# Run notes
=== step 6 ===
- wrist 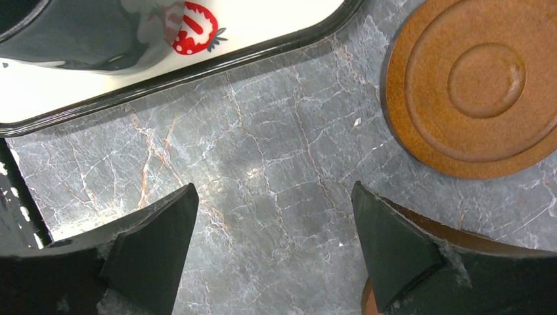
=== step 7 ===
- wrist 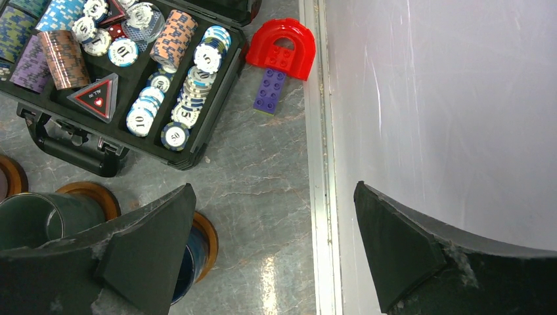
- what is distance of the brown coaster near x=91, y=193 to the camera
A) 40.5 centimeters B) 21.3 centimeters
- A) 40.5 centimeters
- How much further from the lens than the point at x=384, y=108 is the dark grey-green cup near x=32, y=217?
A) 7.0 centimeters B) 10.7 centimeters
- B) 10.7 centimeters
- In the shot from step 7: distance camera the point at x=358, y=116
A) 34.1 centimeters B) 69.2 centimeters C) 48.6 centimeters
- A) 34.1 centimeters
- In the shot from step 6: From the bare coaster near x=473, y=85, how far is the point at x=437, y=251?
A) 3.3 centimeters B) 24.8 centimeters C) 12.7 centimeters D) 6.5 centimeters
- C) 12.7 centimeters
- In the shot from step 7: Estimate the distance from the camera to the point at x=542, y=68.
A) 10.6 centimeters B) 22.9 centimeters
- A) 10.6 centimeters
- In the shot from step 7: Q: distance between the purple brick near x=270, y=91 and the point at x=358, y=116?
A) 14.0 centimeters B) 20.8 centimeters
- A) 14.0 centimeters
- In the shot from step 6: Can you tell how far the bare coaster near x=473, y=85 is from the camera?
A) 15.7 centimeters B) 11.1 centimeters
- A) 15.7 centimeters
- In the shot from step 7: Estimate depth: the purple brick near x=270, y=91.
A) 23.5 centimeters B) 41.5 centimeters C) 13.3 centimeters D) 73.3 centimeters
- B) 41.5 centimeters
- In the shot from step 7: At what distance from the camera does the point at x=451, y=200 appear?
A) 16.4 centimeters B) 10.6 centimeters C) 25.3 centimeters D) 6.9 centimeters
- A) 16.4 centimeters
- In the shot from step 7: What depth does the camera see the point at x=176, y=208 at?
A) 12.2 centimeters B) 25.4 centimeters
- A) 12.2 centimeters
